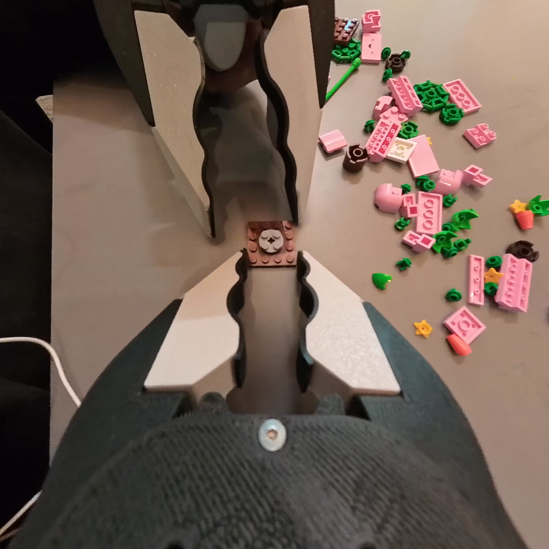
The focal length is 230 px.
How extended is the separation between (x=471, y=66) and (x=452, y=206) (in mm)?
139

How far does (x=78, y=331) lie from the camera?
147 millimetres

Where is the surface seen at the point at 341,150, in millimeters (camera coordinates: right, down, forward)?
(51, -95, 179)

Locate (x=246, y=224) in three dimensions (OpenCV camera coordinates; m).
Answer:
(-0.019, -0.035, 0.164)

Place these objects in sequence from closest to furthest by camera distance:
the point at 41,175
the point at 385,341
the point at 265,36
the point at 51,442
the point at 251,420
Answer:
the point at 251,420 < the point at 385,341 < the point at 265,36 < the point at 51,442 < the point at 41,175

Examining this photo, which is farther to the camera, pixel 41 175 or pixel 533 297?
pixel 41 175

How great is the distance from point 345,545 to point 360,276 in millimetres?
131

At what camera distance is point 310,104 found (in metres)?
0.124

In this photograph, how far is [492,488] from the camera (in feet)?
0.152

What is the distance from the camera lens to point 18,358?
0.134 metres

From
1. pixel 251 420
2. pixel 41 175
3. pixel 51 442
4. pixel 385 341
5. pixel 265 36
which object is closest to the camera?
pixel 251 420

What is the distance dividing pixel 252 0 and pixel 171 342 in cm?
14.6

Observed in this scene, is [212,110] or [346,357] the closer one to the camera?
[346,357]

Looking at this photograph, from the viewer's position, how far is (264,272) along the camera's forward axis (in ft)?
0.508

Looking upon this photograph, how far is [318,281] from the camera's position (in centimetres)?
10.4

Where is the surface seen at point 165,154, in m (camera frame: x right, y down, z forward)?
(-0.056, -0.062, 0.121)

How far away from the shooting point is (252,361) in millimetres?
140

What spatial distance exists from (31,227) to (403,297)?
9.92 inches

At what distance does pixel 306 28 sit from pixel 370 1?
0.197m

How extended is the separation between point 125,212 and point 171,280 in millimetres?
64

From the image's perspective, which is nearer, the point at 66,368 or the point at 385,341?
the point at 385,341

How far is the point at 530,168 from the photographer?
0.557 ft

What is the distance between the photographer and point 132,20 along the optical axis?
0.095 m
